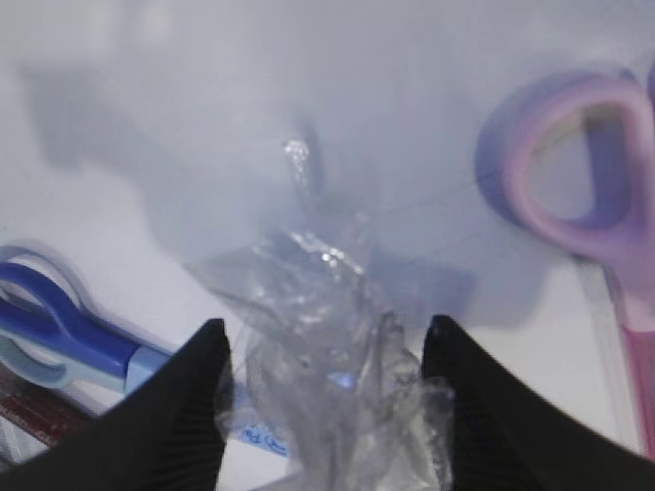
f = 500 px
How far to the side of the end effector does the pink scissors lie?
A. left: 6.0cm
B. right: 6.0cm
B
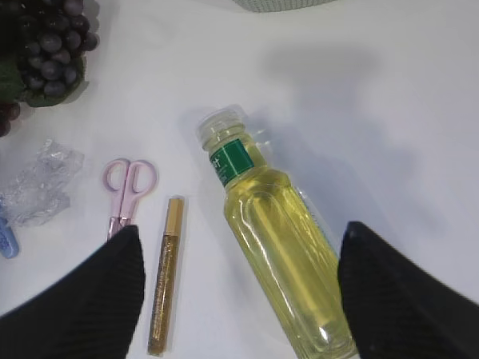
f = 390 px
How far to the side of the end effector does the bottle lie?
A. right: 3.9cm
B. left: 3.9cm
A
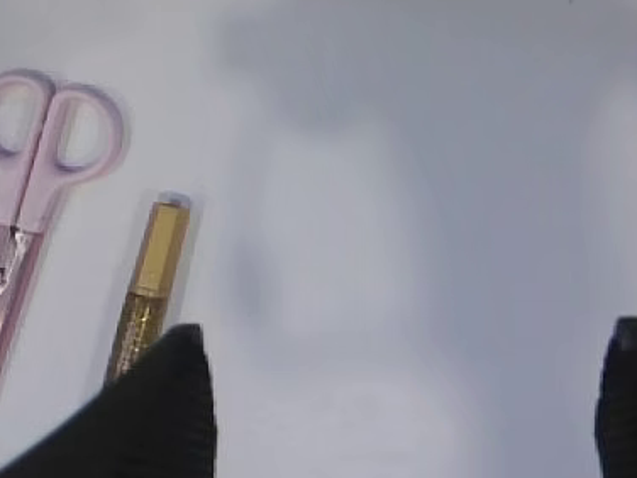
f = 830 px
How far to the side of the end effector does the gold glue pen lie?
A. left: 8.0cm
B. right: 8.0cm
A
